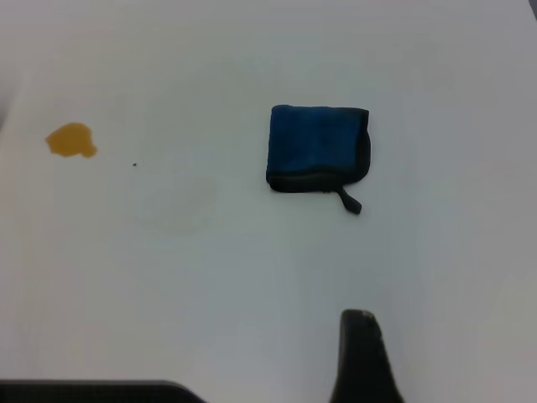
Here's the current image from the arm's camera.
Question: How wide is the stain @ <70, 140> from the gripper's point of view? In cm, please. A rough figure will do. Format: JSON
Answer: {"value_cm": 6}

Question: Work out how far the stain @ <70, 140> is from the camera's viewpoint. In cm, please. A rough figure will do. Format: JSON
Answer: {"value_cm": 62}

